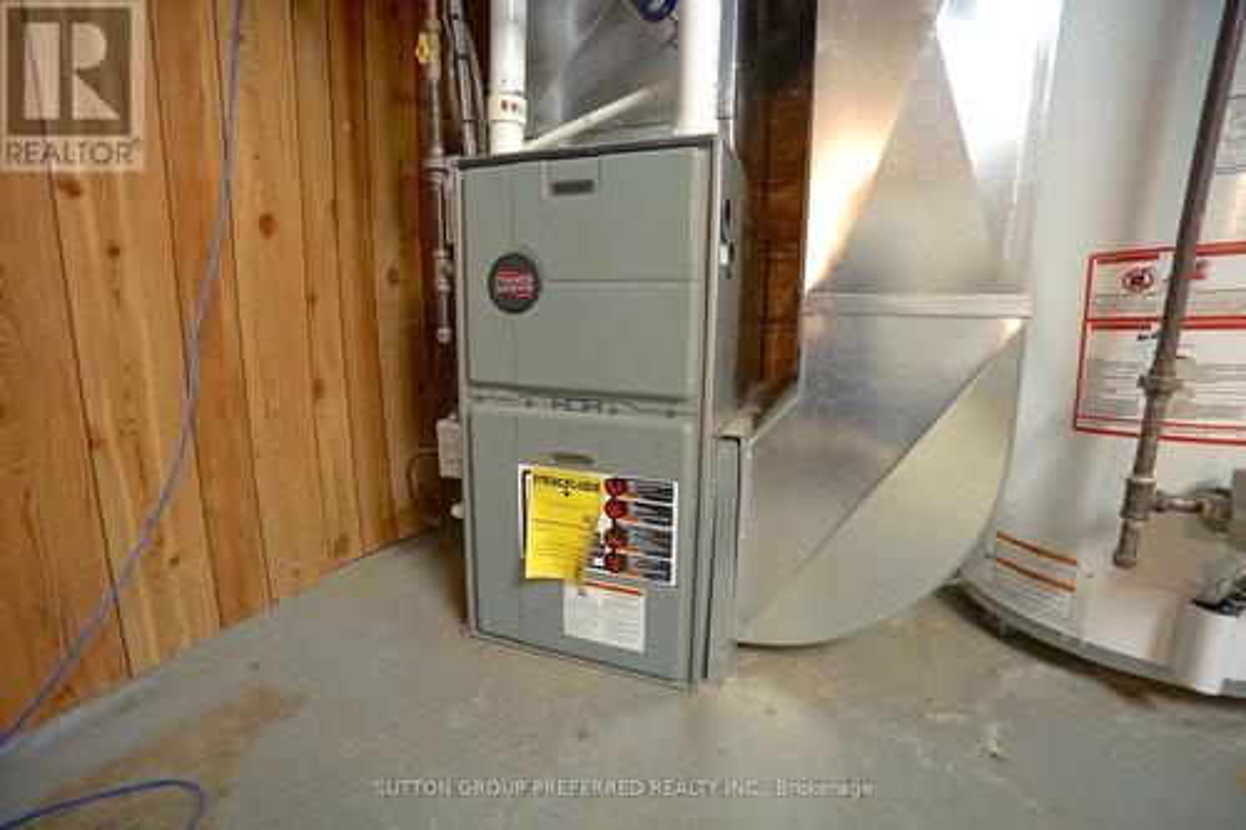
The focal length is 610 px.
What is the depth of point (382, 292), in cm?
140.6
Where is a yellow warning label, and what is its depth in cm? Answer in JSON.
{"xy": [561, 522], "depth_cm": 104.4}
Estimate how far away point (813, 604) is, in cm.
106.0
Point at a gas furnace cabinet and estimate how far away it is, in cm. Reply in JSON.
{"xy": [601, 390], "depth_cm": 98.3}
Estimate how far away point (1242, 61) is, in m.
0.85
